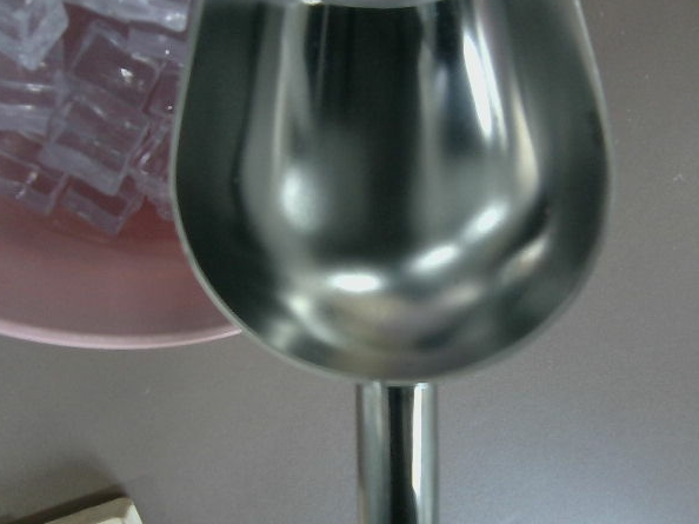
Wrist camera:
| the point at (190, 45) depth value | 12.5 cm. |
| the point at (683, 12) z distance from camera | 25.9 cm. |
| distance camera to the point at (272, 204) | 14.0 cm. |
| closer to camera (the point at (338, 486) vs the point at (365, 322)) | The point at (365, 322). |
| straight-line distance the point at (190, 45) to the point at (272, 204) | 4.1 cm. |
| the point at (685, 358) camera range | 29.7 cm. |
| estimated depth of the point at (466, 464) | 28.5 cm. |
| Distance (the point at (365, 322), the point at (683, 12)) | 24.0 cm. |
